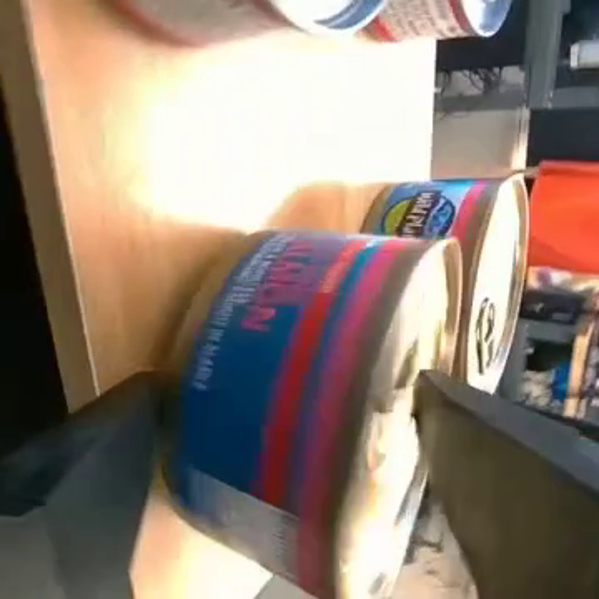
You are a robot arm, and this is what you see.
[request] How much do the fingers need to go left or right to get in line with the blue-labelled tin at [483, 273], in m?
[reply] 0.072m right
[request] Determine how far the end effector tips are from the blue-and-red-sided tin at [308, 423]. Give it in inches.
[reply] 0.5in
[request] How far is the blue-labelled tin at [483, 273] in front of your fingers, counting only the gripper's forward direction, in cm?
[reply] 8.0cm
